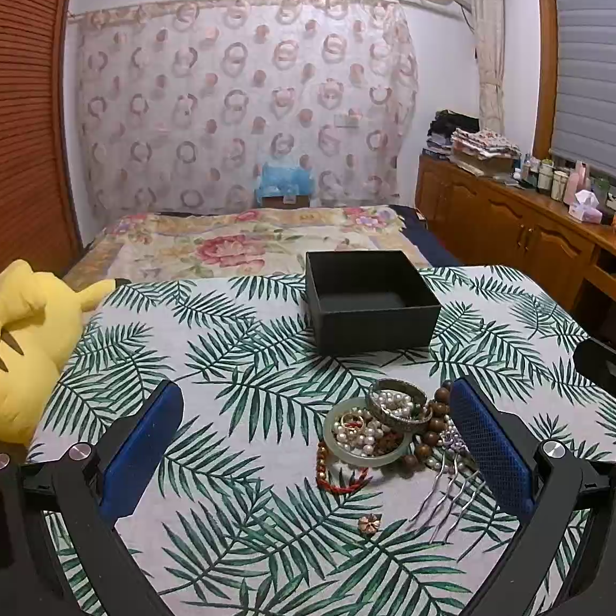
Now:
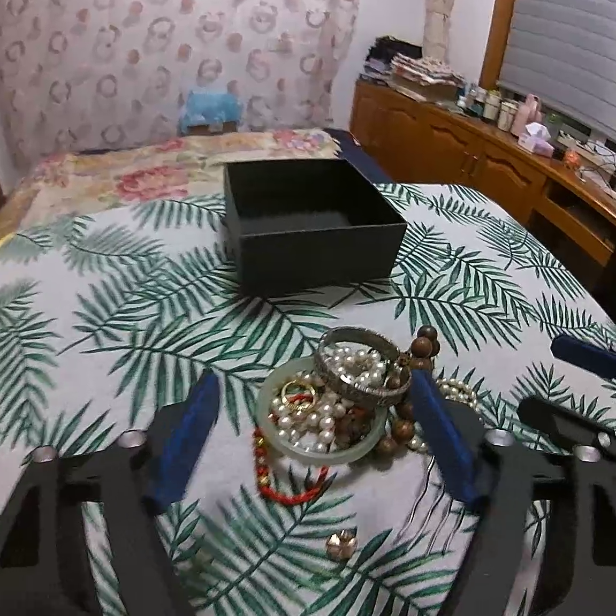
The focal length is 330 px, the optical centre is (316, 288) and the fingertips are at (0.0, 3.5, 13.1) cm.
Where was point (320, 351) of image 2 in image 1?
[369, 394]
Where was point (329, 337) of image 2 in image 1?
[376, 386]
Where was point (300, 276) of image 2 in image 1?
[361, 343]
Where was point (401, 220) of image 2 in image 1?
[438, 303]
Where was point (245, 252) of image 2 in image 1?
[322, 324]
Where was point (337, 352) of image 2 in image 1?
[381, 395]
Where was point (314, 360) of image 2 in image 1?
[365, 400]
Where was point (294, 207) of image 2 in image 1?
[360, 289]
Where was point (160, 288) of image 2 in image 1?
[255, 344]
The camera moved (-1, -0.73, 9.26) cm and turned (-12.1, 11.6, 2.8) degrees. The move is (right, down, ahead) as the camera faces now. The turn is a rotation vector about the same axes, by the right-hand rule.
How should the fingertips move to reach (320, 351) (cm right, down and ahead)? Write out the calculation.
Same point in image 1: (369, 394)
Lens distortion: too large to triangulate
Depth by eye ≈ 18.7 cm
Right of the camera = (x - centre x) * depth / focal length = (320 - 316) * 18.7 / 330 = 0.2 cm
Down from the camera = (y - centre y) * depth / focal length = (351 - 288) * 18.7 / 330 = 3.6 cm
Offset = (right, down, depth) - fingertips = (0.2, 3.6, 18.7) - (0.0, 3.5, 13.1) = (0.2, 0.1, 5.6) cm
Between the fingers? no
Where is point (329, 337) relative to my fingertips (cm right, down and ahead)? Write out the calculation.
Same point in image 1: (376, 386)
Lens distortion: too large to triangulate
Depth by eye ≈ 20.2 cm
Right of the camera = (x - centre x) * depth / focal length = (329 - 316) * 20.2 / 330 = 0.8 cm
Down from the camera = (y - centre y) * depth / focal length = (337 - 288) * 20.2 / 330 = 3.0 cm
Offset = (right, down, depth) - fingertips = (0.8, 3.0, 20.2) - (0.0, 3.5, 13.1) = (0.8, -0.5, 7.1) cm
Between the fingers? no
